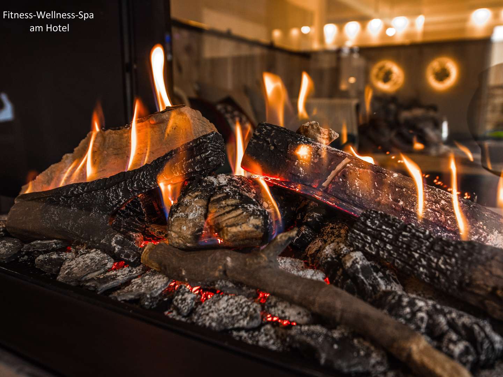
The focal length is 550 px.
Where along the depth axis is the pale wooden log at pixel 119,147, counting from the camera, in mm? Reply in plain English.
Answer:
Around 741 millimetres.
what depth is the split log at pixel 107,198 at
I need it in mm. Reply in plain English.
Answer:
It's roughly 667 millimetres from the lens.
